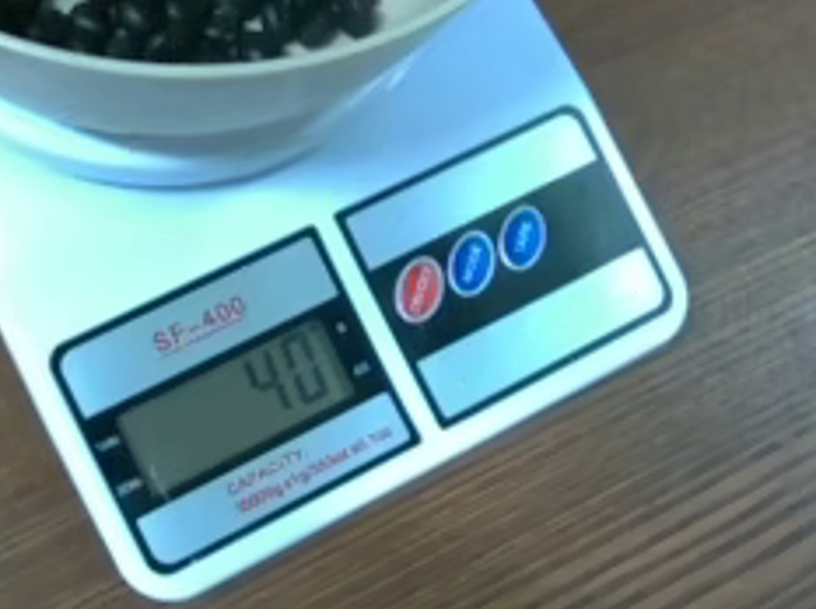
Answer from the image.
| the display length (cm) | 5 |
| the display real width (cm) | 2 |
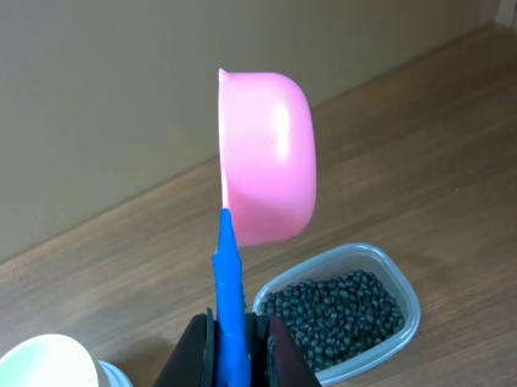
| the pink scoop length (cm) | 6 |
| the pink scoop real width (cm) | 3 |
